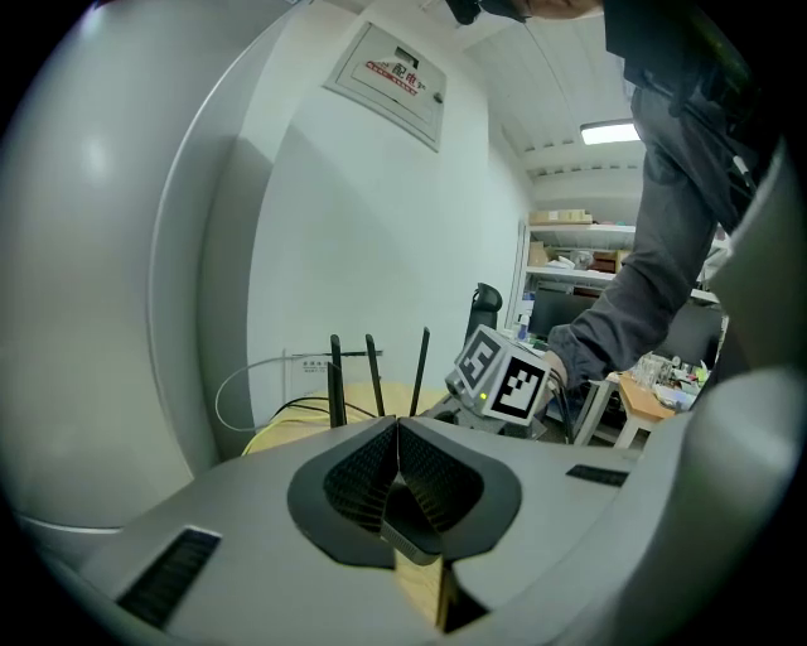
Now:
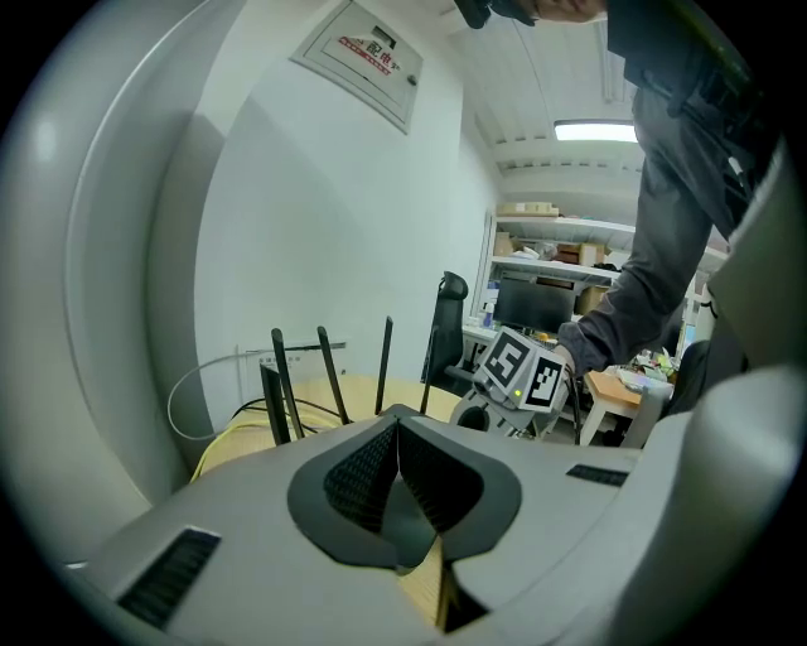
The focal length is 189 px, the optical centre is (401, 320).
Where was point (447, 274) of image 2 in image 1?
[480, 285]
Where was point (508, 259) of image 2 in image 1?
[544, 269]
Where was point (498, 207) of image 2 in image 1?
[531, 216]
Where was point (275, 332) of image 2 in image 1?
[334, 337]
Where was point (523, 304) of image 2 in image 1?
[559, 316]
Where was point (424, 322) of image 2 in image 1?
[458, 333]
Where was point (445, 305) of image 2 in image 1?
[479, 317]
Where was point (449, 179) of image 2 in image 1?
[480, 193]
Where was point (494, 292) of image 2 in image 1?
[530, 303]
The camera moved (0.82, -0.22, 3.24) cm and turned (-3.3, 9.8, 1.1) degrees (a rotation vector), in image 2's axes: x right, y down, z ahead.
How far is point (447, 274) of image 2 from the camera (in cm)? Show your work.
Match in image 1: (480, 285)
Lens distortion: small
Corrected for the turn = (480, 285) rotated by (3.3, -9.8, -1.1) degrees = (444, 275)
Shift in x = 444 - 447 = -3 px, too small to triangulate
Depth by eye ≈ 115.9 cm
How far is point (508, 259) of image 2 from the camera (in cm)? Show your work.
Match in image 1: (544, 269)
Lens distortion: too large to triangulate
Depth by eye ≈ 174.0 cm
